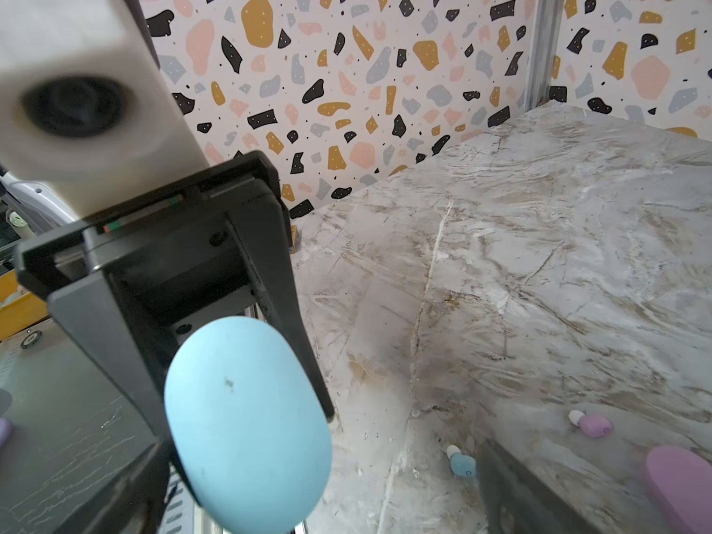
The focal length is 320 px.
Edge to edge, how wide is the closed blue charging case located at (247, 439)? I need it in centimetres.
about 4.1 cm
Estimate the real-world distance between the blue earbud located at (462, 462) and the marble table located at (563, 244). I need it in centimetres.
about 30.6 cm
